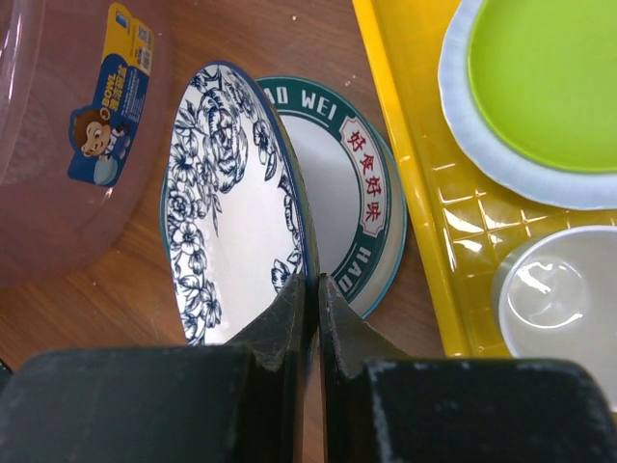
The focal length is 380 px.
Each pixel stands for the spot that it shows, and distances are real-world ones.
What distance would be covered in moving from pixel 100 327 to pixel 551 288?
0.419 meters

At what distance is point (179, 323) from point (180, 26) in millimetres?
294

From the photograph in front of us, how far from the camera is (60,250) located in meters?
0.339

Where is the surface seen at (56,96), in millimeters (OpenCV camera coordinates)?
(-176, -95, 254)

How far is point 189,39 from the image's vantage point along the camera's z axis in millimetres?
372

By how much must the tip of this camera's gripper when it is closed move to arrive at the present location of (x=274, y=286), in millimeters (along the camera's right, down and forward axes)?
(-20, 8, 46)

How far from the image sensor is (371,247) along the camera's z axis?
0.265m

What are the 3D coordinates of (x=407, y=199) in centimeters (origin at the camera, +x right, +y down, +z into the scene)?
(5.8, -2.4, 24.1)

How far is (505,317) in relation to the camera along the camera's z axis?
7.05 inches

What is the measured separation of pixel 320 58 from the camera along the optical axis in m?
0.327

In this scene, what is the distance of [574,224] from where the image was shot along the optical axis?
0.260 meters

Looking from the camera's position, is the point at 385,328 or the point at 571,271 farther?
the point at 385,328

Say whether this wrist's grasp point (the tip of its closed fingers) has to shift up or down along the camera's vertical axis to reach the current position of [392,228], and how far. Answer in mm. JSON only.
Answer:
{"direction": "up", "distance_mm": 24}

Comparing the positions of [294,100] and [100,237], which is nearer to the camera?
[294,100]

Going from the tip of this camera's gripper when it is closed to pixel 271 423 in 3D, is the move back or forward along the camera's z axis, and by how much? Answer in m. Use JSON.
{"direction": "back", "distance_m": 0.092}

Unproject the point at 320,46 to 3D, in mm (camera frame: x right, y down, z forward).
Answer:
(4, -165, 327)

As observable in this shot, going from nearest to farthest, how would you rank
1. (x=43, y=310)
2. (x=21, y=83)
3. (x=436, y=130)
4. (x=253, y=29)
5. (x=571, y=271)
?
(x=21, y=83), (x=571, y=271), (x=436, y=130), (x=253, y=29), (x=43, y=310)

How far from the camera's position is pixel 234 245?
0.743 ft

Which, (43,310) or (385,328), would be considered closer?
(385,328)

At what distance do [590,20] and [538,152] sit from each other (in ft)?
0.276

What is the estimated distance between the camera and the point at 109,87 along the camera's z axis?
0.294 meters

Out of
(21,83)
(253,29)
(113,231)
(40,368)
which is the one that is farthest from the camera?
(113,231)

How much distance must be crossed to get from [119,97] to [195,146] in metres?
0.119

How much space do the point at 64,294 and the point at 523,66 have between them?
1.578 feet

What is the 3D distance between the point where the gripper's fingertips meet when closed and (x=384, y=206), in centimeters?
13.0

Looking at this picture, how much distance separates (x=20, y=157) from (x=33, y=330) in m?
0.279

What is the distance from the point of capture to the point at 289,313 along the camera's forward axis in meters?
0.101
